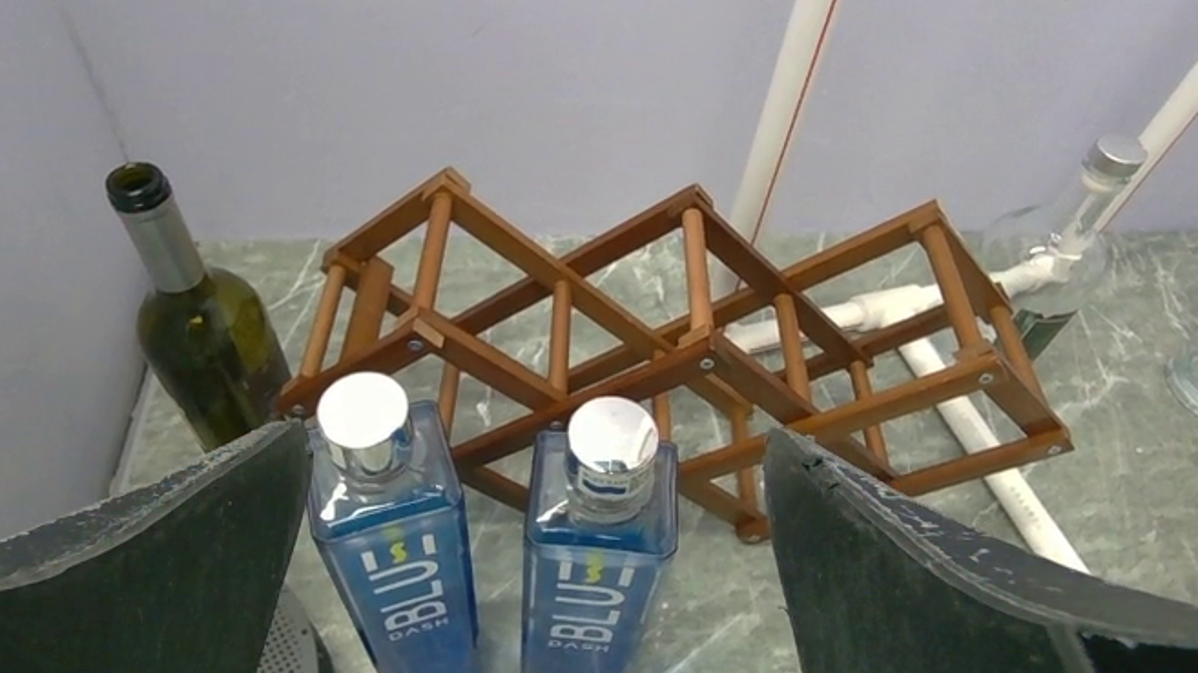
<question>Would turning the camera left swing it toward or away from the silver cap at pixel (361, 405)?</question>
<answer>toward</answer>
<question>To move the blue container at pixel (389, 509) farther from the frame's centre, would a left or right pan of the camera help?</question>
<answer>right</answer>
<question>Should someone behind the camera, looking the same way, grab the blue container at pixel (389, 509) with their right or left hand if they want to reach across their body?</question>
<answer>right</answer>
<question>Does a tool sliding straight from the bottle at pixel (604, 464) to the silver cap at pixel (361, 405) move toward the image's right edge?</question>
<answer>no</answer>
